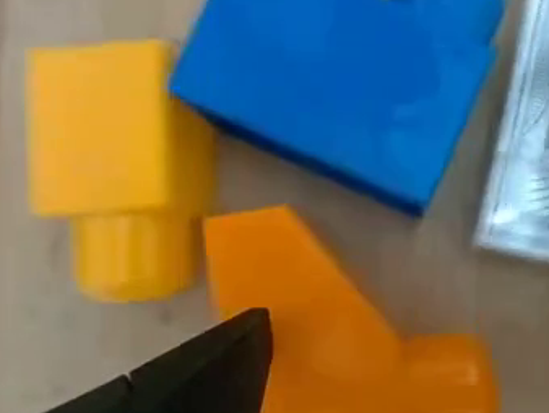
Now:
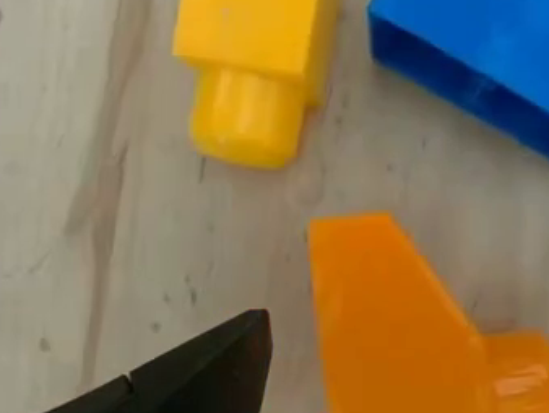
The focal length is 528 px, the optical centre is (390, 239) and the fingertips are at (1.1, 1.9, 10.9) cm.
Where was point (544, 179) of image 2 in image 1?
[408, 237]
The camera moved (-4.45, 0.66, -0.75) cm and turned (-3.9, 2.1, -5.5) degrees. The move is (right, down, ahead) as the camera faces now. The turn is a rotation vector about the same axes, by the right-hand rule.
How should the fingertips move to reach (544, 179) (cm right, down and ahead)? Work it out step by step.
Same point in image 1: (408, 237)
Lens distortion: small
With the camera's turn undone = (408, 237) rotated by (3.9, -2.1, 5.5) degrees = (391, 202)
Parallax in x = 391 - 544 = -153 px
Pixels from centre = 391 - 390 = 1 px
Depth = (focal length × move right - pixels from centre × move ahead) / parallax = (528 × (-4.45) - 1 × (-0.75)) / (-153) = (-2349.6 - (-0.75)) / (-153) = -2348.85 / (-153) = 15.4 cm
Right of the camera = (x - centre x) × depth / focal length = (544 - 390) × 15.4 / 528 = 4.5 cm
Down from the camera = (y - centre y) × depth / focal length = (179 - 239) × 15.4 / 528 = -1.8 cm
Offset = (right, down, depth) - fingertips = (4.5, -1.8, 15.4) - (1.1, 1.9, 10.9) = (3.4, -3.7, 4.5) cm
If I closed now, would that point be between the fingertips? no
